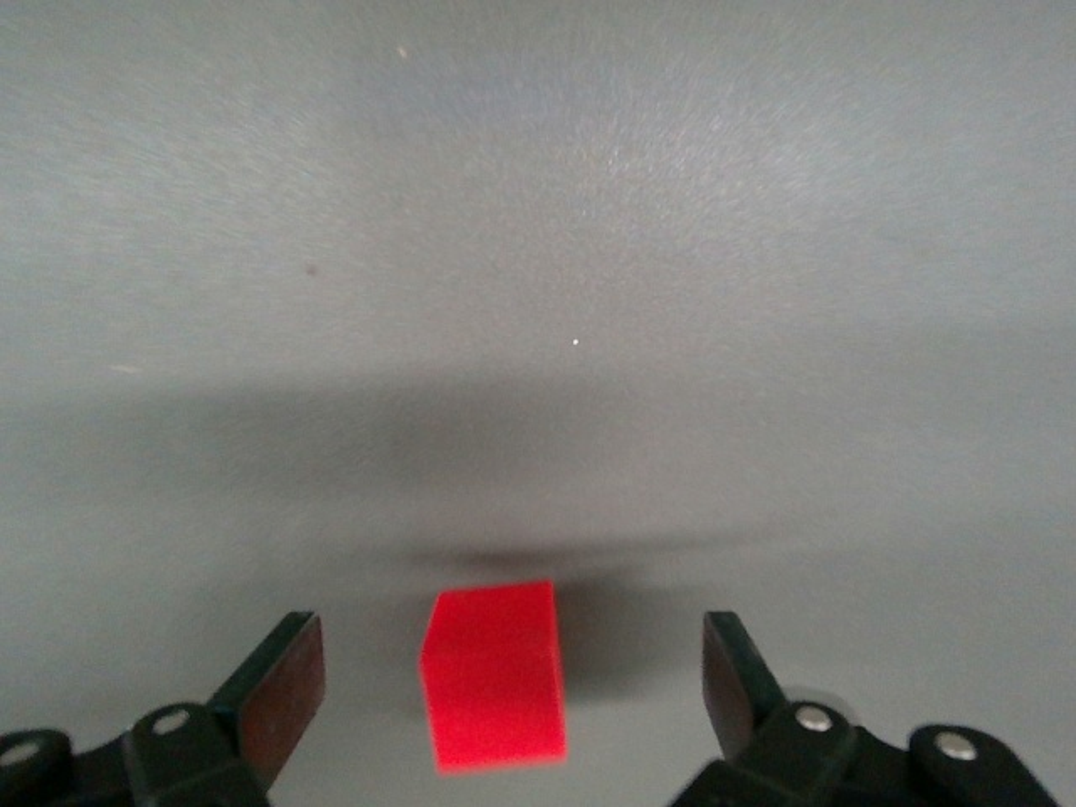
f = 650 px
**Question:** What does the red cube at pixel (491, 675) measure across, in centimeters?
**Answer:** 3.6 centimeters

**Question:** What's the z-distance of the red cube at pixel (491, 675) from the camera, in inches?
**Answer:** 6.4 inches

